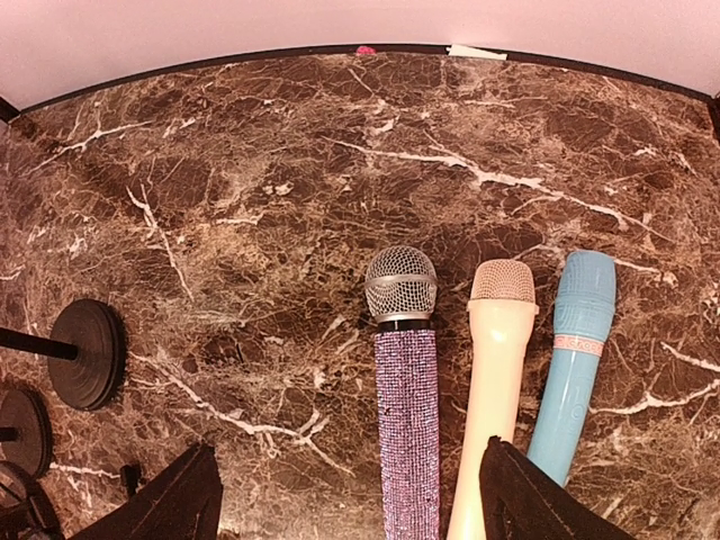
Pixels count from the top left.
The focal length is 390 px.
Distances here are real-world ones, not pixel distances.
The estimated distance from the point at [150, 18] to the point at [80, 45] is 14.6 centimetres.
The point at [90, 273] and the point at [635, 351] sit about 51.8 centimetres from each other.
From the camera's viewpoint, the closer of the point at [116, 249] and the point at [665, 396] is the point at [665, 396].
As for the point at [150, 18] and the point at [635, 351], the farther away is the point at [150, 18].
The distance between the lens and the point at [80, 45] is 39.2 centimetres.
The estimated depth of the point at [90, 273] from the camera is 35.2 centimetres.
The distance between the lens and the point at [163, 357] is 31.0 centimetres.
